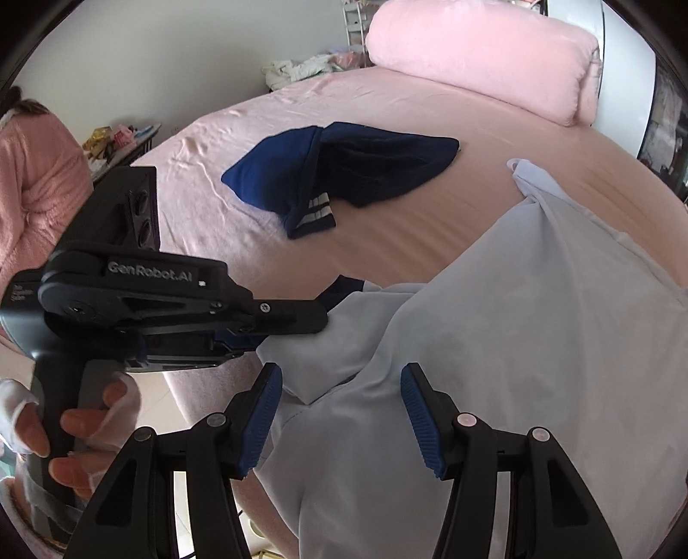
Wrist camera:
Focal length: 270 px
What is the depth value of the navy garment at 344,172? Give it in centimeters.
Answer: 24.1 cm
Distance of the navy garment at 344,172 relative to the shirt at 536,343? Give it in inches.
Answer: 8.8 in
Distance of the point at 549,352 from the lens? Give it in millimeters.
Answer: 129 mm
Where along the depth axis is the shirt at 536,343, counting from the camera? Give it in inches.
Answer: 5.3 in
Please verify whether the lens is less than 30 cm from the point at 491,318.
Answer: yes
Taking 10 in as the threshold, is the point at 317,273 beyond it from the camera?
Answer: no
